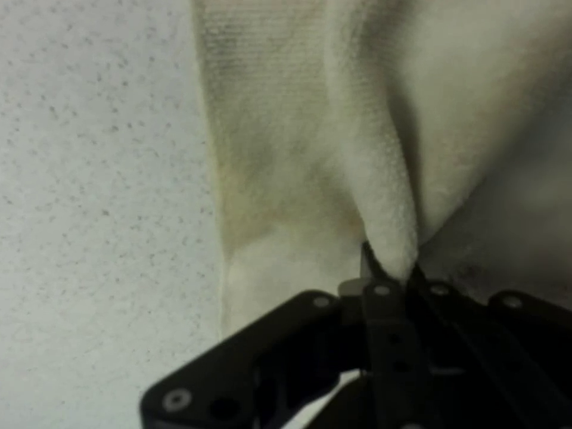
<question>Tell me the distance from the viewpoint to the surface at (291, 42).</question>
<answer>13.6 cm or so.</answer>
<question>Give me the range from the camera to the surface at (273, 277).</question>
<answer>Estimated at 18.6 cm.</answer>
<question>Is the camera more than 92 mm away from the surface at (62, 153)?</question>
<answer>yes</answer>
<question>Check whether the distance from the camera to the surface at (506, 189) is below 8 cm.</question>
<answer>no</answer>
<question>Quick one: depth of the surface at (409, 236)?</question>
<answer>It's 14.0 cm away.</answer>
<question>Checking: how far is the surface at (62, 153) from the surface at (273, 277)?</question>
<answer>It's about 10.0 cm.</answer>
